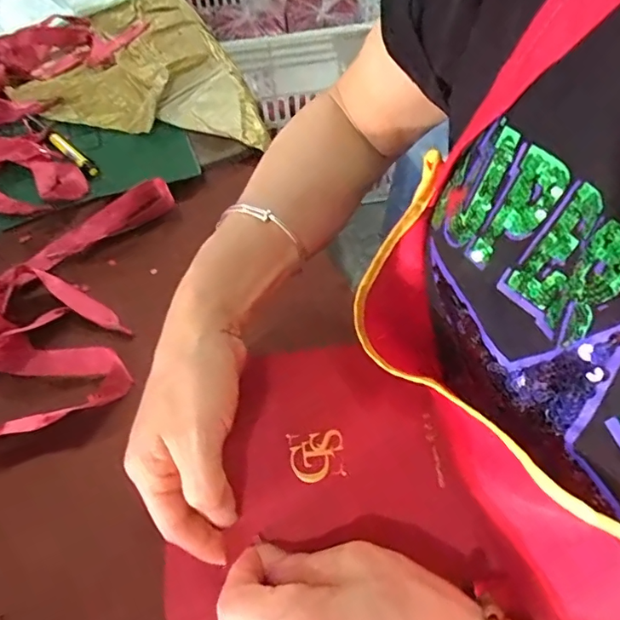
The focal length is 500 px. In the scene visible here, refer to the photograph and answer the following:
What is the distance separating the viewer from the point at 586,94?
0.157 m

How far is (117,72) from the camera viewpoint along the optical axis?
1.798 feet

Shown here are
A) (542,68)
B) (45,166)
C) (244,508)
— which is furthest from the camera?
(45,166)

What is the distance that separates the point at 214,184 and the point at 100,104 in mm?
162

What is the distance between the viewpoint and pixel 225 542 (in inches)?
9.83

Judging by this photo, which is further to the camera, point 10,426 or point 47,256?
point 47,256

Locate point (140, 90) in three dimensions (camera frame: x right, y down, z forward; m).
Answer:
(-0.176, -0.229, 0.526)

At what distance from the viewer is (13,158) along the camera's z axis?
1.601ft

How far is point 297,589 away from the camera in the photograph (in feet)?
0.644

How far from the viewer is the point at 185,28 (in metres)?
0.630

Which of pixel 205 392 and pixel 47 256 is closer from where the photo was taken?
pixel 205 392

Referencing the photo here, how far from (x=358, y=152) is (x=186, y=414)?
200 millimetres

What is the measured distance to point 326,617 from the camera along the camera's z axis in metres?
0.184

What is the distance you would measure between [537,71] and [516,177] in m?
0.034

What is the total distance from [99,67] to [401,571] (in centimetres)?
57.6

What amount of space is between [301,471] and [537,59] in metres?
0.213

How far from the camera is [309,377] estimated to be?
0.297 meters

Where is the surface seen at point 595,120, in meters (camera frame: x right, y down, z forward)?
(0.088, -0.058, 0.155)

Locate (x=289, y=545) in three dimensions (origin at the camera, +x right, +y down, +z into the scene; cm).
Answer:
(-1.0, 11.8, 25.4)

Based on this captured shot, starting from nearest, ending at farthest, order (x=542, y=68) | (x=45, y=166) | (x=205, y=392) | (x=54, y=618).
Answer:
1. (x=542, y=68)
2. (x=205, y=392)
3. (x=54, y=618)
4. (x=45, y=166)

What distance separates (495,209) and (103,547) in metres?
0.307

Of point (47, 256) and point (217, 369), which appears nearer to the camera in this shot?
point (217, 369)

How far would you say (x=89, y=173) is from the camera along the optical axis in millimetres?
481
